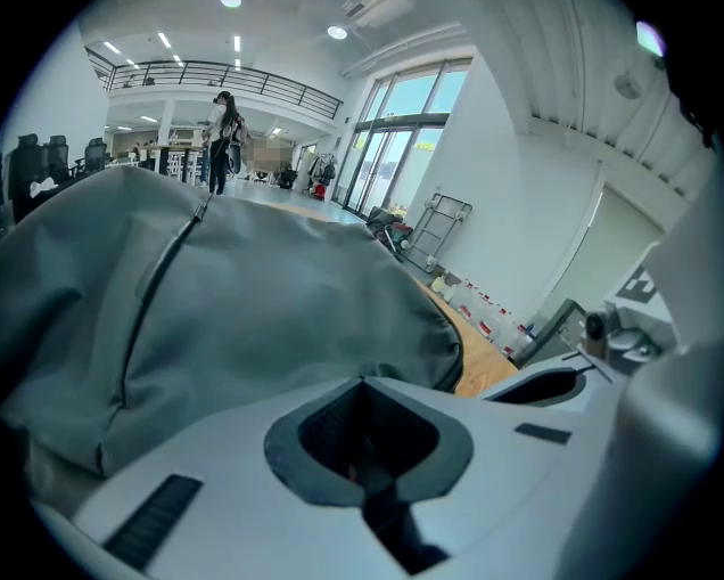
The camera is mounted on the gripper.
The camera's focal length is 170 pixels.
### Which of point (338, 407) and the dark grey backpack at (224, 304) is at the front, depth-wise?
Point (338, 407) is closest.

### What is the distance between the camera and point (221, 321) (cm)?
11 cm, roughly.

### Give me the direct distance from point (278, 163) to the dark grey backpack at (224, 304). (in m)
Around 6.33 m.

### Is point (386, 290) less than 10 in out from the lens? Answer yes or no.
yes

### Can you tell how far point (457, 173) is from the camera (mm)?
Roughly 1972 mm.

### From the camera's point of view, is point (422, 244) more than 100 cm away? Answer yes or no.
yes

